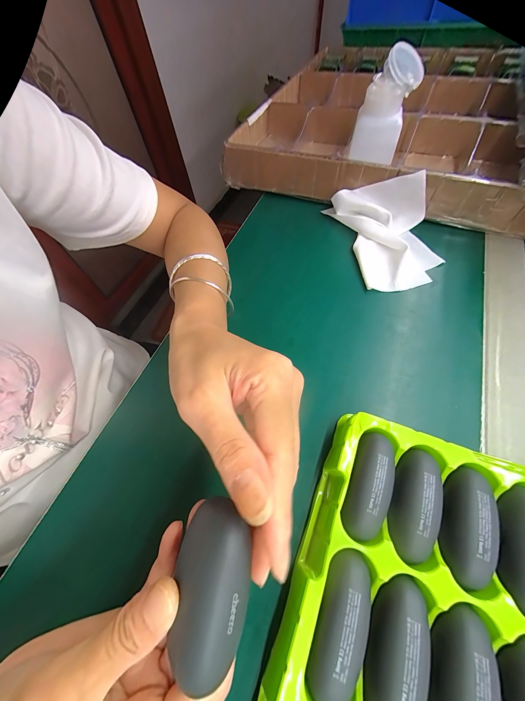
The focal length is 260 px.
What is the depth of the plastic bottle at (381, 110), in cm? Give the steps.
Opposite edges: (409, 43), (363, 162)
True span ≈ 15.0 cm
Span in pixels = √((409 − 363)² + (162 − 43)²) = 128 px
Distance = focal length × true span / span in pixels = 260 × 15.0 / 128 = 30.5 cm
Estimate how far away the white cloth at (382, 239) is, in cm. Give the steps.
Opposite edges: (373, 184), (399, 291)
True span ≈ 12.8 cm
Span in pixels = √((399 − 373)² + (291 − 184)²) = 110 px
Distance = focal length × true span / span in pixels = 260 × 12.8 / 110 = 30.3 cm
